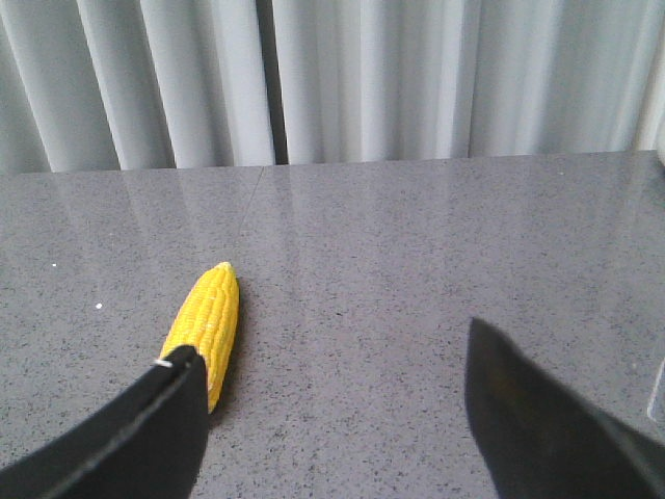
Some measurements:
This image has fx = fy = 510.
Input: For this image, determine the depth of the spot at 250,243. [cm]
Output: 58.4
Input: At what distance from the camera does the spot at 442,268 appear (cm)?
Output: 52.2
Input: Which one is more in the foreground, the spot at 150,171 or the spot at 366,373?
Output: spot at 366,373
